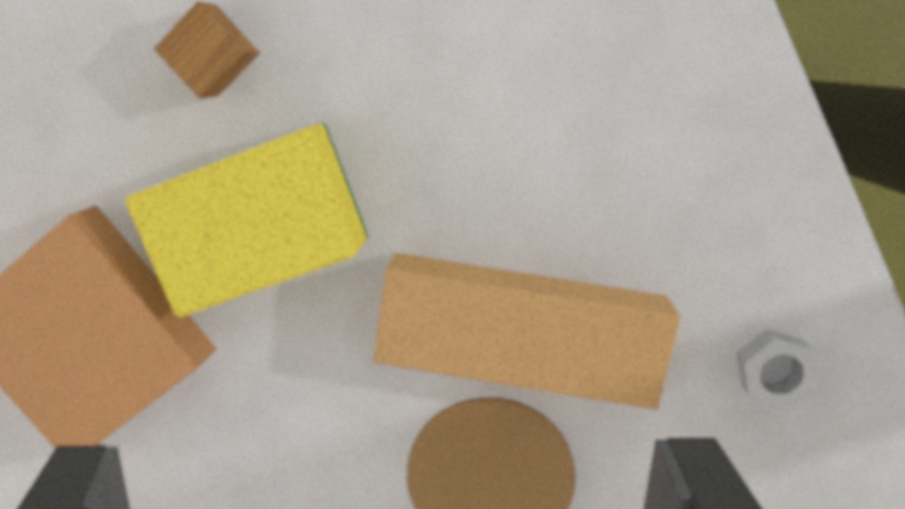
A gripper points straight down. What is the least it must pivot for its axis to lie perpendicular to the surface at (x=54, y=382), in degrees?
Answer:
0 deg
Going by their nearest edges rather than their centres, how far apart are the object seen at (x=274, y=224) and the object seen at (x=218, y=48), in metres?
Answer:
0.029 m
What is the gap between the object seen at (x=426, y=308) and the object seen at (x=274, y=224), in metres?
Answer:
0.015 m
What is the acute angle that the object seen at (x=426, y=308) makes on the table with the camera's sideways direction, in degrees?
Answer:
9 deg
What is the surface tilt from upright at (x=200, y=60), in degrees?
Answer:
90 deg
